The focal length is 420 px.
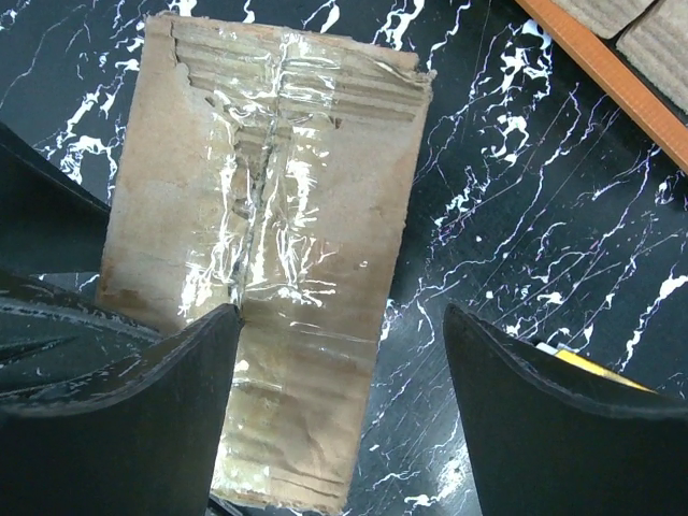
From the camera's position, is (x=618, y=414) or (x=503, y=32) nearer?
(x=618, y=414)

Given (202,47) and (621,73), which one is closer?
(202,47)

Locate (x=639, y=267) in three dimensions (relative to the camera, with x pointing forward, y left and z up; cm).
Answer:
(35.7, -24.9, -0.4)

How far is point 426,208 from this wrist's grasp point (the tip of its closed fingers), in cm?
23.2

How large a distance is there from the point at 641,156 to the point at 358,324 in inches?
13.45

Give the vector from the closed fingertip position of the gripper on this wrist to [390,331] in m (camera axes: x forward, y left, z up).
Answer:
(0.215, -0.038, -0.040)

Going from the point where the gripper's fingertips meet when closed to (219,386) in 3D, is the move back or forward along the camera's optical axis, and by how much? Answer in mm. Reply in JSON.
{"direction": "back", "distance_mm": 25}

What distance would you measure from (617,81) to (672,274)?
16.9cm

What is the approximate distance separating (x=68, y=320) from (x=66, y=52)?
1.172ft

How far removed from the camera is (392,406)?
14.38 inches

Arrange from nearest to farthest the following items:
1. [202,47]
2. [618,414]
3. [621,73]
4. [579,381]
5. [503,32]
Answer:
[618,414] < [579,381] < [202,47] < [621,73] < [503,32]

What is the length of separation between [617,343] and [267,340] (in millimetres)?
339

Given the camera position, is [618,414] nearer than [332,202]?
Yes

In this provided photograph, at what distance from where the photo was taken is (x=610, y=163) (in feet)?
1.166

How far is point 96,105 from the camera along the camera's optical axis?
366 mm

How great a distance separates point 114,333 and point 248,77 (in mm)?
95

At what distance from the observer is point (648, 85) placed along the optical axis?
1.106ft

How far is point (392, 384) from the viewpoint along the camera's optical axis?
0.365 meters

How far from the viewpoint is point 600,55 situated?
1.078 feet

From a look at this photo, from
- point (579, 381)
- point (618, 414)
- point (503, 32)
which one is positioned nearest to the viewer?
point (618, 414)

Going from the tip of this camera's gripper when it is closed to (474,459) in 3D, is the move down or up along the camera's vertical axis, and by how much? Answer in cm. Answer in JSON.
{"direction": "down", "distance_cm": 3.5}

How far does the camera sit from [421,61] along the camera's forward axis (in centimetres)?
35.7

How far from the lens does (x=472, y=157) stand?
35.8 centimetres

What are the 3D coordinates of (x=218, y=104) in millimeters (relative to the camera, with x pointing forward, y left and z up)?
(144, 44, 54)

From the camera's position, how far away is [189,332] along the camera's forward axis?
0.115 m

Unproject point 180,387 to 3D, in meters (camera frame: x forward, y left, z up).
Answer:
(0.095, 0.038, -0.028)

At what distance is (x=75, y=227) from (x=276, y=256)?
0.297 ft
